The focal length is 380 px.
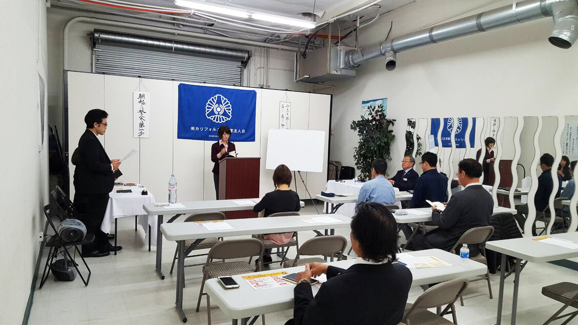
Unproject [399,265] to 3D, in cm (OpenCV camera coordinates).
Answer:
(50, 47, 176)

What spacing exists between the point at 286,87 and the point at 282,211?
5.90 m

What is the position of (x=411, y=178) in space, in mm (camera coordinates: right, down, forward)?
(1878, 252, 5891)

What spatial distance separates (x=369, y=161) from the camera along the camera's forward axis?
24.8 feet

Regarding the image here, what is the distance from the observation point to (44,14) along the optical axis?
5363 millimetres

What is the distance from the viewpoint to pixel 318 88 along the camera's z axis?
9703 mm

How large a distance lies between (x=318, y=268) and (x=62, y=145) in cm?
649

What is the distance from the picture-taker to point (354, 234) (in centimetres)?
168

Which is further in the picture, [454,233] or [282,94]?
[282,94]

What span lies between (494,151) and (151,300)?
15.4ft

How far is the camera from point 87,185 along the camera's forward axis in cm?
408

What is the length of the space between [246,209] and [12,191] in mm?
2237

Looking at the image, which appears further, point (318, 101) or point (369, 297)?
point (318, 101)

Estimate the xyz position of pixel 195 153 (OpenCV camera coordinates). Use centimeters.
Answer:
(-176, -17, 723)

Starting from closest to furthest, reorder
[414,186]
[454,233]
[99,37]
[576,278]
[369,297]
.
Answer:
[369,297], [454,233], [576,278], [414,186], [99,37]

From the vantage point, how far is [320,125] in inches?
333

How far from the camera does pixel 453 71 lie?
6.37 m

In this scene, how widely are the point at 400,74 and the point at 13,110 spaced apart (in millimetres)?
6568

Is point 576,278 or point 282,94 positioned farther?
point 282,94

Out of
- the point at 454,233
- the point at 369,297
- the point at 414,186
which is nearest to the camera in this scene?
the point at 369,297

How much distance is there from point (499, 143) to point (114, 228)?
5612 millimetres

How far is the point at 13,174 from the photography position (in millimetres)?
2148

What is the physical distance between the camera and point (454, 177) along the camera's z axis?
5.89 metres
